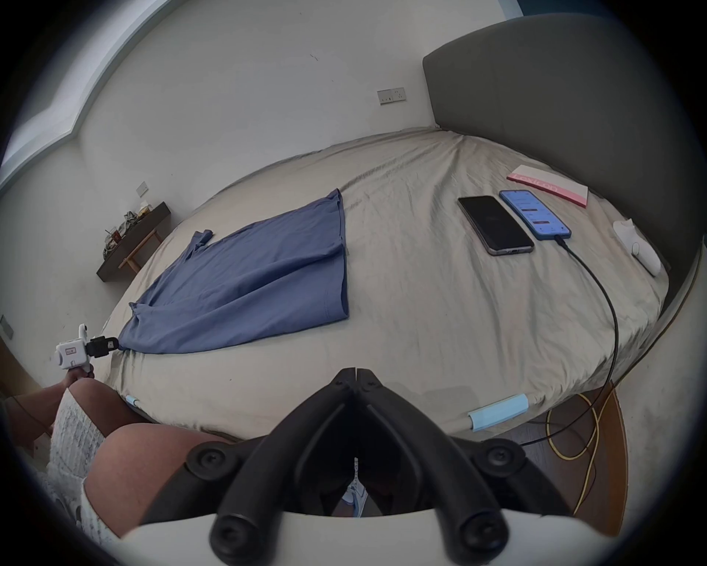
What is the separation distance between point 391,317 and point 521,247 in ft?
0.661

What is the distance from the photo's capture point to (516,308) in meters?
0.173

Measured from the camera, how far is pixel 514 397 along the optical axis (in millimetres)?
120

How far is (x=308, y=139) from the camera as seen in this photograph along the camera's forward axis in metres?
1.148

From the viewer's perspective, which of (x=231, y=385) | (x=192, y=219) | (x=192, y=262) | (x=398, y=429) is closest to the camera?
(x=398, y=429)

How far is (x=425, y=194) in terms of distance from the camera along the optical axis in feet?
1.245

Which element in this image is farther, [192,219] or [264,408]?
[192,219]

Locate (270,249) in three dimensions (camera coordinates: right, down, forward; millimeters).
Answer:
(-161, -67, 388)

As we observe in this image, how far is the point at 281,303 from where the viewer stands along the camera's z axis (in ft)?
0.899

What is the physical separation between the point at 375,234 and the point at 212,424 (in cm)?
34.5

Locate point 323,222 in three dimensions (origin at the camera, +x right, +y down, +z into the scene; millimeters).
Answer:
(-58, -118, 397)

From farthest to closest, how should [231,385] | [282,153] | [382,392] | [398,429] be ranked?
[282,153]
[231,385]
[382,392]
[398,429]

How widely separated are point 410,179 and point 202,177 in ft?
5.314

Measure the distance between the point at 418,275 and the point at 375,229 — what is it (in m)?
0.131

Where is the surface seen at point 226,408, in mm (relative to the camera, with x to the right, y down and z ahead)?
(-142, 141, 181)

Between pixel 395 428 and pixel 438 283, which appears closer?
pixel 395 428

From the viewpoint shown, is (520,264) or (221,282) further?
(221,282)

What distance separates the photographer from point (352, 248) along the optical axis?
315 mm

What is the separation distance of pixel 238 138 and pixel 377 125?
952 mm

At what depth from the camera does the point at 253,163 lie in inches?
47.96

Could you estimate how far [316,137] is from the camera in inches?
45.16

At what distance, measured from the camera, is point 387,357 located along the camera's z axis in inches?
7.29

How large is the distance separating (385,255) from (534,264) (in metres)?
0.204
